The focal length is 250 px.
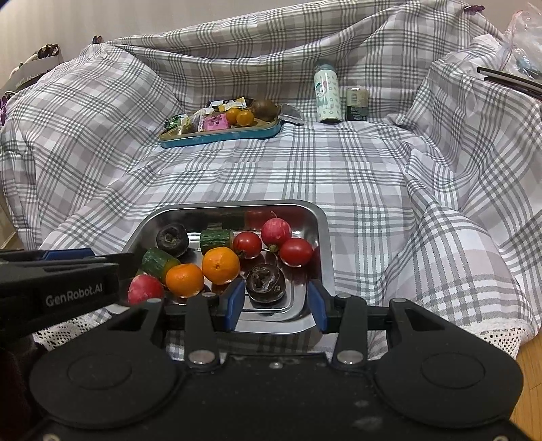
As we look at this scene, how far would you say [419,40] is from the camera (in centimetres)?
43.1

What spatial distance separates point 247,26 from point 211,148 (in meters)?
0.351

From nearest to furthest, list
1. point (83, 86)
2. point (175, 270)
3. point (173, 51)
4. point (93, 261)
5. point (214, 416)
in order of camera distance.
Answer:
1. point (214, 416)
2. point (93, 261)
3. point (175, 270)
4. point (83, 86)
5. point (173, 51)

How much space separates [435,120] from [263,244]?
0.457 m

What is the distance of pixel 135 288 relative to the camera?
224 millimetres

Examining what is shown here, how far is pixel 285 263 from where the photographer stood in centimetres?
27.5

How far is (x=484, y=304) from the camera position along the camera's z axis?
11.6 cm

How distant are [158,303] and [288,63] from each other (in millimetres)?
673

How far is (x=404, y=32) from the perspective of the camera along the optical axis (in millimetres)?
425

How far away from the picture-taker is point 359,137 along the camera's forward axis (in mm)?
510

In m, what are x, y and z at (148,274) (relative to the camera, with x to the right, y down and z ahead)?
(-0.150, 0.061, 0.264)

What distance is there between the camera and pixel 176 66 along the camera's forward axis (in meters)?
0.596

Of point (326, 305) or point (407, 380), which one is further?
point (326, 305)

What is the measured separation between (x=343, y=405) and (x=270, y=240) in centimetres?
24.8

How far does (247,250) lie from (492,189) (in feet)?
1.010

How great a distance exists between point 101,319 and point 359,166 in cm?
43.0

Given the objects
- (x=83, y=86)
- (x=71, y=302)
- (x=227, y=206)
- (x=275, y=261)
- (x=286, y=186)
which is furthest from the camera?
(x=83, y=86)

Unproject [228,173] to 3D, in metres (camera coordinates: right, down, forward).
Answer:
(-0.084, -0.083, 0.424)

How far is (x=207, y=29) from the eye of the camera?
20.39 inches

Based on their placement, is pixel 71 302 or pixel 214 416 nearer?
pixel 214 416

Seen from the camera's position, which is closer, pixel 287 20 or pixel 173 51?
pixel 287 20

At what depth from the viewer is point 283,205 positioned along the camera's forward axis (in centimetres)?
32.2

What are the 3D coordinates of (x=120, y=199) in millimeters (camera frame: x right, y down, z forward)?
(-261, -37, 364)
